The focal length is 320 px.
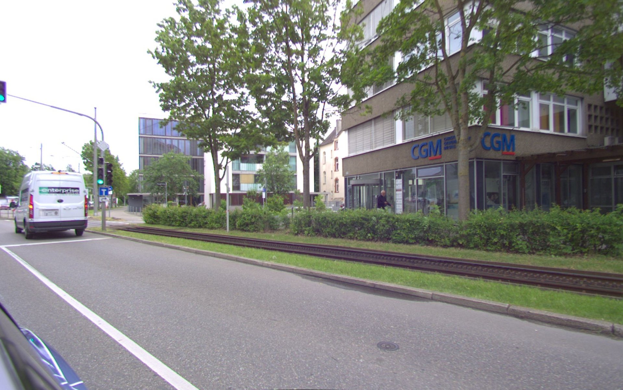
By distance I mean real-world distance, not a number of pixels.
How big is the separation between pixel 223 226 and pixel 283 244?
608 cm

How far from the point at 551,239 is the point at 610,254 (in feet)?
3.60

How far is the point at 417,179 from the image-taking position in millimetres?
16764

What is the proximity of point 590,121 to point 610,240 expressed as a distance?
42.0 feet

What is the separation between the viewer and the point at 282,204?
24.6 m

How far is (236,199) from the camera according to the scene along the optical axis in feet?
127

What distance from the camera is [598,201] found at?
55.2 feet

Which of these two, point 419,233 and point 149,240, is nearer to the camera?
point 419,233

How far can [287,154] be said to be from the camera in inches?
1572

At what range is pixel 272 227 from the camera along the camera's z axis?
1481 cm

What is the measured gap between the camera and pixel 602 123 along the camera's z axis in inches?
670

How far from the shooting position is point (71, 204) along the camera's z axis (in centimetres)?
1330

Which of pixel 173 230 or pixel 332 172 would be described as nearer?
pixel 173 230

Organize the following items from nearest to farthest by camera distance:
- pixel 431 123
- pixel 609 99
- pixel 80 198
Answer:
pixel 80 198
pixel 431 123
pixel 609 99

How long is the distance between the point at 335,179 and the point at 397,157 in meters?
36.8

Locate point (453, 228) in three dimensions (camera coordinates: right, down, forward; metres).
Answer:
(4.17, 0.96, 9.20)

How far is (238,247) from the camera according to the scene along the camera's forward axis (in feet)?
34.8

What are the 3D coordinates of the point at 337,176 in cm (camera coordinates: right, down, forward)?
(525, -280, 5426)

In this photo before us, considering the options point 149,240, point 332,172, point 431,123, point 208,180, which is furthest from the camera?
point 332,172

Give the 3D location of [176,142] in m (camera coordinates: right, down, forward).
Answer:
(-19.35, -7.36, 47.90)

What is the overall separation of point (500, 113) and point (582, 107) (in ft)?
19.9

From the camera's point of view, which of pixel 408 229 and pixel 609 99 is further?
pixel 609 99

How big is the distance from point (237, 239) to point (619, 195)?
58.4 feet
